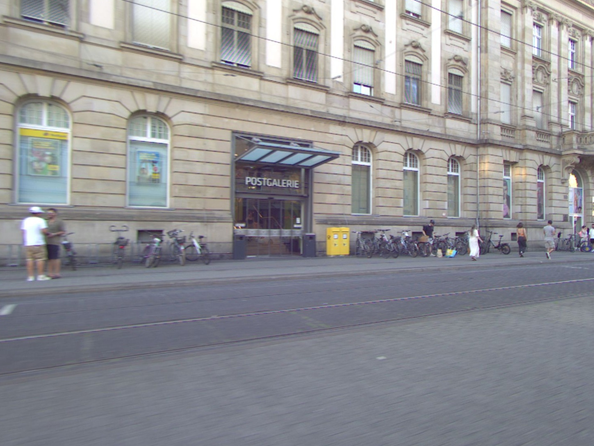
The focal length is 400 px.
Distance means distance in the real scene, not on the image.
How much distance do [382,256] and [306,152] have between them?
571cm

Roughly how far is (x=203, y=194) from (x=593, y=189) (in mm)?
28718

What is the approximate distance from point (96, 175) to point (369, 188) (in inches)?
493

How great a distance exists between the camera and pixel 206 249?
1435 centimetres

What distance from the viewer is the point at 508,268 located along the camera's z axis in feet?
44.6

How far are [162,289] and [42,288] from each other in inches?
89.4

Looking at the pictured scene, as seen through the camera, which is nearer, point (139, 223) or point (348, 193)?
point (139, 223)

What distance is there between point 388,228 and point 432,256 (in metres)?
3.10

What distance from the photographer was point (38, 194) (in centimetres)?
1441

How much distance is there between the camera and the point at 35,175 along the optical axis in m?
14.3

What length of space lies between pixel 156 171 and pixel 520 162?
21739mm

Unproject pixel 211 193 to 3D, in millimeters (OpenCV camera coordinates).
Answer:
(-3452, -1134, 16501)

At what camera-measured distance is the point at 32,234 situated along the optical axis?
10.1 metres

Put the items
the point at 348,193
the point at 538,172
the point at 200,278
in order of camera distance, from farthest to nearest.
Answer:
the point at 538,172, the point at 348,193, the point at 200,278

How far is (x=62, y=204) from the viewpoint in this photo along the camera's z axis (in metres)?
14.1

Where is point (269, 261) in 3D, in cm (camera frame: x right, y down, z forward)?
(-100, 135, 1494)

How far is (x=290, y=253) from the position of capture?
18.6 m

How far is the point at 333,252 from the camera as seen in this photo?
18422 mm

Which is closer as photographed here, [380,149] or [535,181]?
[380,149]

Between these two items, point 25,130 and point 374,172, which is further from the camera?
point 374,172

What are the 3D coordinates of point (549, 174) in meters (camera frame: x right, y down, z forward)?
(16.92, -3.15, 26.34)

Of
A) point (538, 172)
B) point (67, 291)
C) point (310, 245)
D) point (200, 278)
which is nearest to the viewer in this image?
point (67, 291)

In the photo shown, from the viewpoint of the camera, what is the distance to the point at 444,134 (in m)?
22.6
